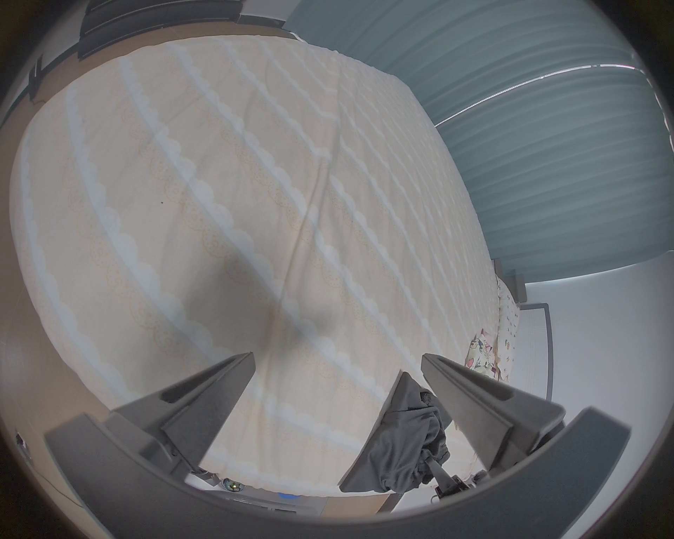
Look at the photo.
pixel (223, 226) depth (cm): 13.3
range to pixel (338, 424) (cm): 16.8
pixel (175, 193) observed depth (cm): 11.0
